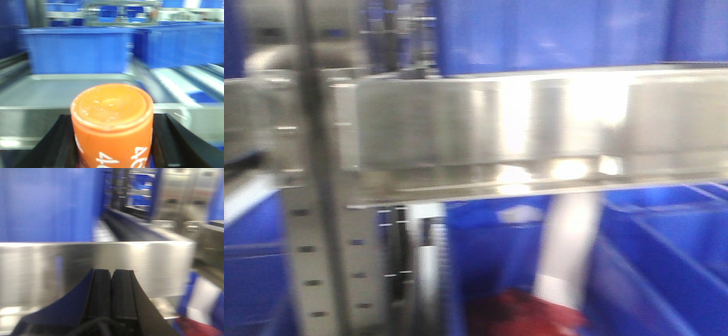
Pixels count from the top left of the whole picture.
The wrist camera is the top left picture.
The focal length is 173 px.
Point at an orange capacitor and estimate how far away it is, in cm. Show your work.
Pixel: (112, 119)
Edges: (72, 125), (152, 125)
Span in pixels = 152 - 72 = 80 px
Real span: about 4.0 cm
Distance = focal length * real span / span in pixels = 173 * 4.0 / 80 = 8.7 cm
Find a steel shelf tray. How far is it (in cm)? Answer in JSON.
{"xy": [53, 91], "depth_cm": 50.5}
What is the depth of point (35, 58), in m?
0.576
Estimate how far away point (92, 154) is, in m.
0.083
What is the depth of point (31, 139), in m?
0.365
